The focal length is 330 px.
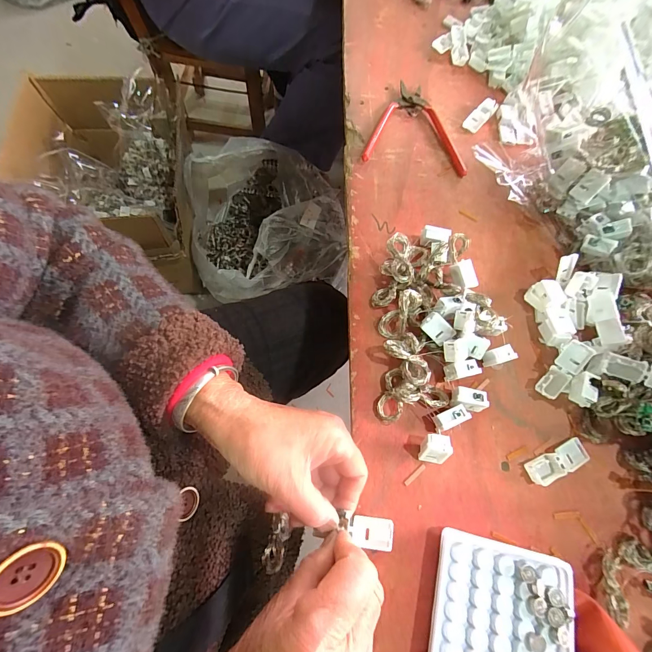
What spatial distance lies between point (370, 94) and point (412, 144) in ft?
0.305

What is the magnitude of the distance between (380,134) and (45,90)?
832 millimetres

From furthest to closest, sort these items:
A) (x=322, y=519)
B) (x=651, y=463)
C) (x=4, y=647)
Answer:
(x=651, y=463) → (x=322, y=519) → (x=4, y=647)

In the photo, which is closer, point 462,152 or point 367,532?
point 367,532

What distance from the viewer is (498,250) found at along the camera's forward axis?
1.175 ft

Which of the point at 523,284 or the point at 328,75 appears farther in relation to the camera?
the point at 328,75

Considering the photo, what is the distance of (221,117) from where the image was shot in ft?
3.843

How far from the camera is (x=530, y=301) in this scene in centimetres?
33.1

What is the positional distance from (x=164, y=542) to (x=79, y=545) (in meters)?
0.039

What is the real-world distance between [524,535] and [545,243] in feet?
0.959

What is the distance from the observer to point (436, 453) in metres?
0.255

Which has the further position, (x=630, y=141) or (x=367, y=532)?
(x=630, y=141)

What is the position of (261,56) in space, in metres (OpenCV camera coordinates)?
(-0.146, -0.610, 0.758)

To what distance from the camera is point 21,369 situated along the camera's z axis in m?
0.138

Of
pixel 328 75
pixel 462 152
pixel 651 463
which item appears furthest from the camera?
pixel 328 75

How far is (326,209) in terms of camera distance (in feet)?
2.529

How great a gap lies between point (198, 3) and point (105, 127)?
361 millimetres

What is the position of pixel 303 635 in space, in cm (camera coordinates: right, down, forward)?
(-1.1, 14.5, 15.6)

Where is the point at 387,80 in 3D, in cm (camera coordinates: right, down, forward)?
(8.1, -32.3, 44.0)

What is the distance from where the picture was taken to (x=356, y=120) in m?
0.411

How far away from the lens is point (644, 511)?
10.78 inches

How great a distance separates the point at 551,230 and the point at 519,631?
1.216ft

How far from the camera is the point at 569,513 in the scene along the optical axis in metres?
0.269
